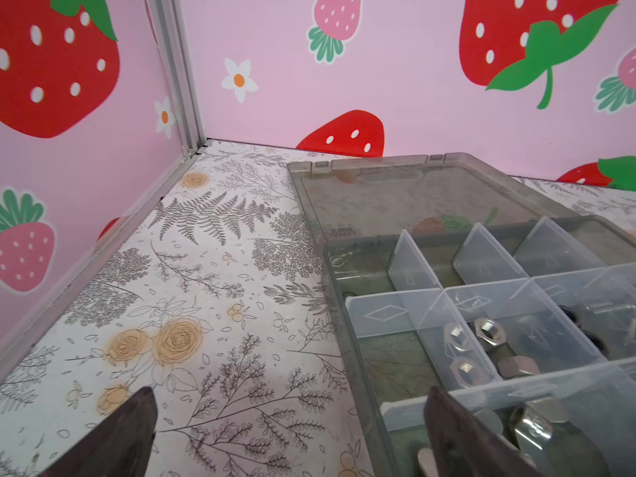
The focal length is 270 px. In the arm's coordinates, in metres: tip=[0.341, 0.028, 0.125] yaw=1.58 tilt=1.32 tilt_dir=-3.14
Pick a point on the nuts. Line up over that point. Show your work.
Nuts: pixel (483, 330)
Where the gripper would land: (294, 474)
Gap right in the picture ≈ 0.159 m
Gap up in the picture ≈ 0.089 m
Picture right, in the arm's axes = (cos(yaw), sin(yaw)) = (cos(1.58), sin(1.58)) = (-0.009, 1.000)
Picture up, in the arm's axes = (-sin(yaw), cos(yaw)) = (-1.000, -0.009)
Move = gap right × picture right + gap up × picture up = 0.159 × (-0.009, 1.000) + 0.089 × (-1.000, -0.009) = (-0.090, 0.158) m
Goal = tip + move = (0.341, 0.028) + (-0.090, 0.158) = (0.251, 0.186) m
Length of the move = √((-0.090)² + 0.158²) = 0.182 m
Lined up before moving (within 0.02 m)? 0.182 ≥ 0.02, so no
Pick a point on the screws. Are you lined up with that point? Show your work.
Screws: pixel (608, 306)
Where the gripper would land: (294, 474)
Gap right in the picture ≈ 0.261 m
Gap up in the picture ≈ 0.099 m
Picture right, in the arm's axes = (cos(yaw), sin(yaw)) = (cos(1.58), sin(1.58)) = (-0.009, 1.000)
Picture up, in the arm's axes = (-sin(yaw), cos(yaw)) = (-1.000, -0.009)
Move = gap right × picture right + gap up × picture up = 0.261 × (-0.009, 1.000) + 0.099 × (-1.000, -0.009) = (-0.101, 0.260) m
Goal = tip + move = (0.341, 0.028) + (-0.101, 0.260) = (0.240, 0.288) m
Length of the move = √((-0.101)² + 0.260²) = 0.279 m
Lined up (within 0.02 m)? 0.279 ≥ 0.02, so no
